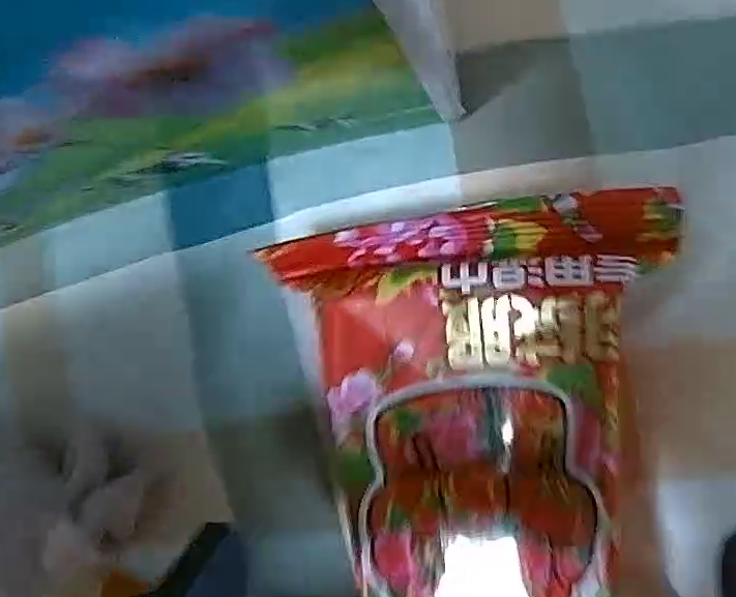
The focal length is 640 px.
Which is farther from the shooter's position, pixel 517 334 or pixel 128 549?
pixel 128 549

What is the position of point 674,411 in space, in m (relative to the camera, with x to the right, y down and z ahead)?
(0.062, 0.022, 0.117)

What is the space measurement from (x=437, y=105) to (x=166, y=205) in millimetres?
71

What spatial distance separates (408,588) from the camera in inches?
4.31

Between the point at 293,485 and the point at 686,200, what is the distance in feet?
0.34

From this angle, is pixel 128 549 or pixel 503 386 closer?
pixel 503 386

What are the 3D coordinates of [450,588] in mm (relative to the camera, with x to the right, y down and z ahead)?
(14, 53, 107)

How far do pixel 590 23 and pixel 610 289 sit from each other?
0.200 feet

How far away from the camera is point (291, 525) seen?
140 mm

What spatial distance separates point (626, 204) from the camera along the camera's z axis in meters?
0.10

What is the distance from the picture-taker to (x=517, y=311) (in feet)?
0.34

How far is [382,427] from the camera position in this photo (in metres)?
0.11

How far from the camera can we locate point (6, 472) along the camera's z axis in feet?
0.45

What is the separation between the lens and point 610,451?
0.10m

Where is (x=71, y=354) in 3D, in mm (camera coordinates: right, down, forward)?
(-80, 13, 157)

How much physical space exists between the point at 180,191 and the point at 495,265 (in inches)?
3.16

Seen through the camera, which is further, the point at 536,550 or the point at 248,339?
the point at 248,339

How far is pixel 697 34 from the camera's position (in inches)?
4.52

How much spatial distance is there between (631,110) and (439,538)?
93 mm

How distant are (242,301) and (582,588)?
9.3cm

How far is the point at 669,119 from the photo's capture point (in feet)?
0.38
